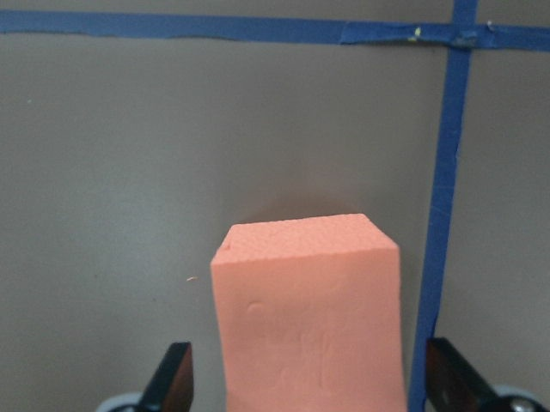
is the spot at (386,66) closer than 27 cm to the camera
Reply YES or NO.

YES

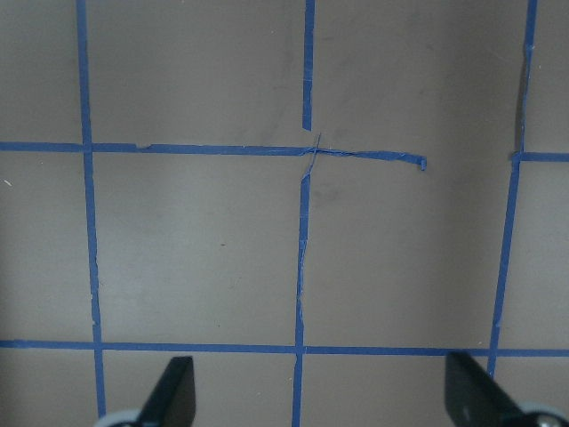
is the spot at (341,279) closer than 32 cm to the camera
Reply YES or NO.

NO

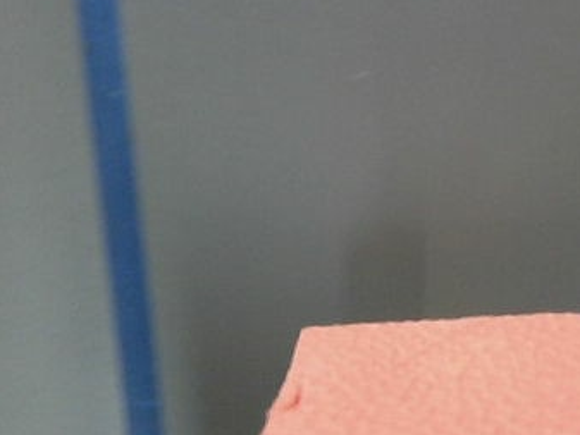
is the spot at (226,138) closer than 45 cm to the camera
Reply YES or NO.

YES

